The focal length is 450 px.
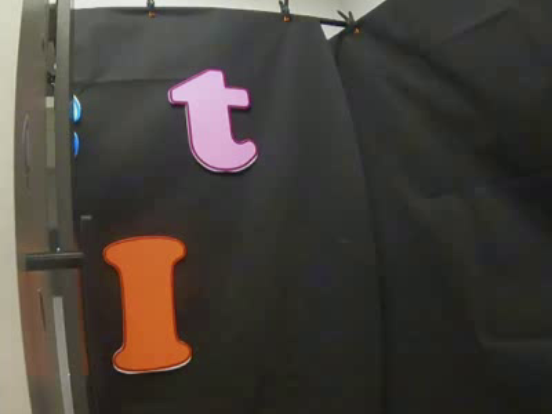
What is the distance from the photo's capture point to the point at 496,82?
2.931 ft

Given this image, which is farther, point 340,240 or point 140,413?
point 340,240

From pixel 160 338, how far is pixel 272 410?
1.093ft

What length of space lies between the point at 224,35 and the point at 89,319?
2.954 feet

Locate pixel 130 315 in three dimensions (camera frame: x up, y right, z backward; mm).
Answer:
(-259, -302, -869)

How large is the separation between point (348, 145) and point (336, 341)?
22.02 inches

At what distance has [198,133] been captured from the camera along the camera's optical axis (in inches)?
40.26

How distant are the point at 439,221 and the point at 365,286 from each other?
0.842ft

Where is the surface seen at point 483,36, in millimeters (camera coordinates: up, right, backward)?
(467, 530, -915)

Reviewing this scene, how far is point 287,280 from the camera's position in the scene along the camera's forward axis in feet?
3.33

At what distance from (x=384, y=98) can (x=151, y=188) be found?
0.68 m

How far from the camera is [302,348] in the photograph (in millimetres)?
987

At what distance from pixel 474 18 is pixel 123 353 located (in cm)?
122.1

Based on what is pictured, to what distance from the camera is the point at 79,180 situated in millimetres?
899

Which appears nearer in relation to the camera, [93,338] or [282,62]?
[93,338]

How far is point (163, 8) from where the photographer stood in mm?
1094

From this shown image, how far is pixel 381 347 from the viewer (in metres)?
1.03

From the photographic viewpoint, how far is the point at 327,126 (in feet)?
3.79

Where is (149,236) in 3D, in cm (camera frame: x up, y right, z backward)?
(-7.1, -27.0, -92.2)

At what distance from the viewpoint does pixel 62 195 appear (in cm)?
48.2

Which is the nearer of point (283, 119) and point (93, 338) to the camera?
point (93, 338)
